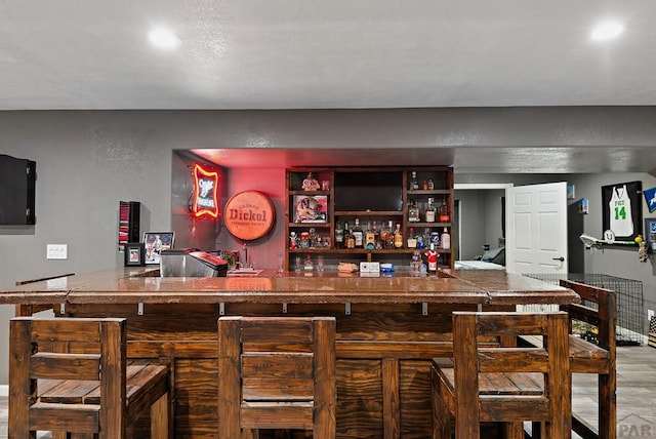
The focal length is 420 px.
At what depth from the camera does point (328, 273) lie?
4.44 meters

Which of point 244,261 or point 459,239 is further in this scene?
point 459,239

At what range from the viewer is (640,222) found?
4.77 metres

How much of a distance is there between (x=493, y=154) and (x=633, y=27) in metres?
1.65

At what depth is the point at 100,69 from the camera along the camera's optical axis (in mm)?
2617

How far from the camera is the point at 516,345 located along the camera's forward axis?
2.13 m

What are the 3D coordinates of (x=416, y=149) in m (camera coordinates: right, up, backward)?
(0.74, 0.59, -3.48)

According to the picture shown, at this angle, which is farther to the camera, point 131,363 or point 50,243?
point 50,243

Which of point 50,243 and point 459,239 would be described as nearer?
point 50,243

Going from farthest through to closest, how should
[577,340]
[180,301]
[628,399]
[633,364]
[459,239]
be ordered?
[459,239]
[633,364]
[628,399]
[577,340]
[180,301]

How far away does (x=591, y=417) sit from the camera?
2.89 m

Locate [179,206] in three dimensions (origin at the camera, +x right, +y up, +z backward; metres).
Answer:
(-1.31, 0.11, -3.69)

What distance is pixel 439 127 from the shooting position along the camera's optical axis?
3408mm

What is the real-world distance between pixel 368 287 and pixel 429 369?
0.56 metres

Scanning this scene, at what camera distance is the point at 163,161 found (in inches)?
137

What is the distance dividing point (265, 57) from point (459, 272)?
1.80m

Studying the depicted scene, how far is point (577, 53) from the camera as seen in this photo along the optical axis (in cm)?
237

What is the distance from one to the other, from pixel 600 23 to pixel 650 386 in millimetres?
3046

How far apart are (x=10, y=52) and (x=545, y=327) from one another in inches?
120

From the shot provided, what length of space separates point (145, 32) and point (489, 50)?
185 cm

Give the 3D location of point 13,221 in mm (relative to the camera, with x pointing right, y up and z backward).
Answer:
(-2582, -13, -3426)

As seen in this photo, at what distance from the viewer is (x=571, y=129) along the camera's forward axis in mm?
3375

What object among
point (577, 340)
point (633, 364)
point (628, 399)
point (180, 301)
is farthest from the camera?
point (633, 364)
